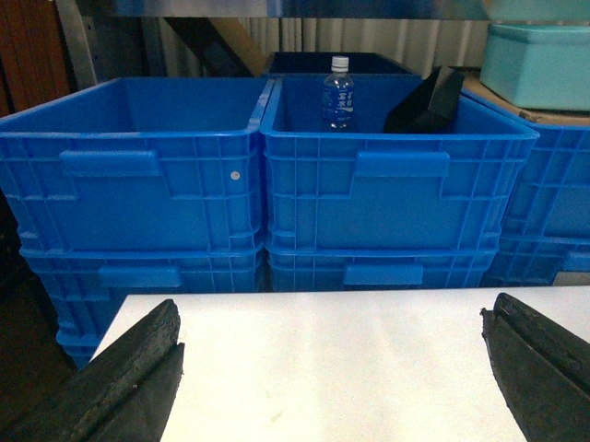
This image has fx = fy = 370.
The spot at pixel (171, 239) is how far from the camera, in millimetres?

~464 millimetres

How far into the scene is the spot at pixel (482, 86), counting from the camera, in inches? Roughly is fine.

~27 inches

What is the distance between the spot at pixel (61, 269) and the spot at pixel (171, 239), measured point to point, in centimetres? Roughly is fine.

~16 centimetres

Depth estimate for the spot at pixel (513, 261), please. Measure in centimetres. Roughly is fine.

~54 centimetres

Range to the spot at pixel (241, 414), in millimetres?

~344 millimetres

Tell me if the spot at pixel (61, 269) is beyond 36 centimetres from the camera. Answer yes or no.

yes

